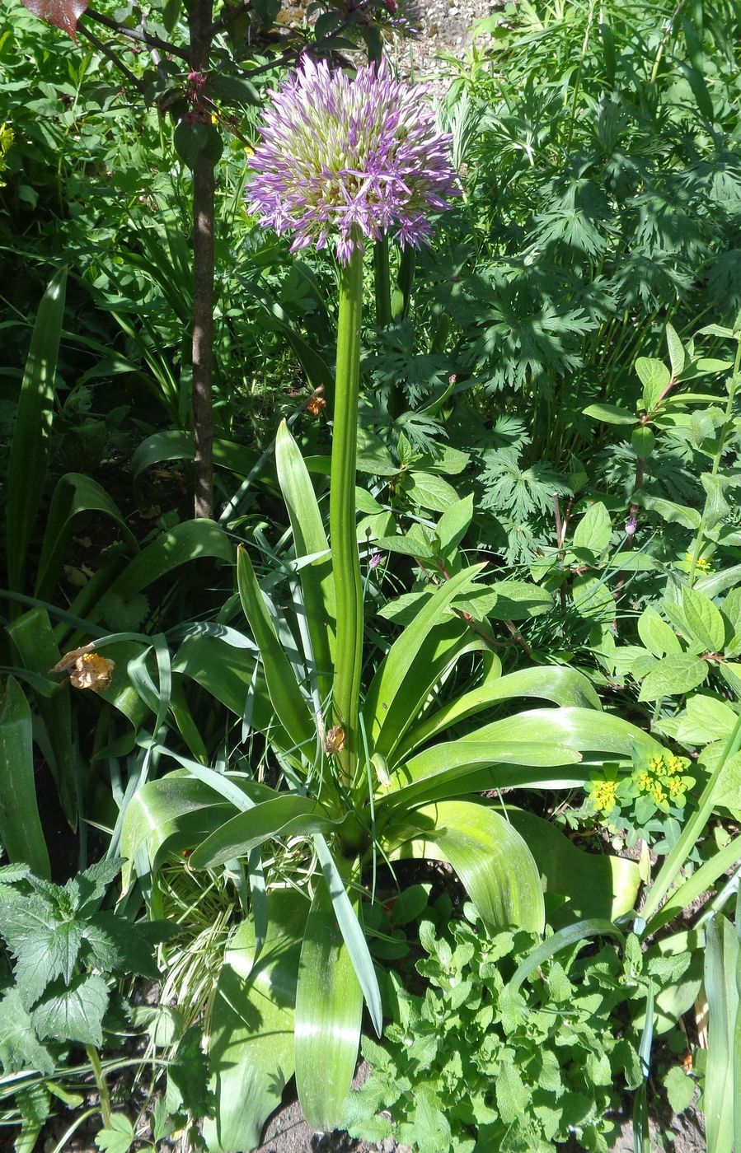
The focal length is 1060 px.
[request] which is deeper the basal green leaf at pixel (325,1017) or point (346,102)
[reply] The basal green leaf at pixel (325,1017).
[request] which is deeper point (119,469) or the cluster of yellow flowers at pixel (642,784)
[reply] Point (119,469).
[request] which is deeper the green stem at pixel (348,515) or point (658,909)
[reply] Point (658,909).
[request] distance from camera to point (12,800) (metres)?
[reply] 0.798 metres.
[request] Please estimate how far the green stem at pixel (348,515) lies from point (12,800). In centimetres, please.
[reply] 33.9 centimetres.
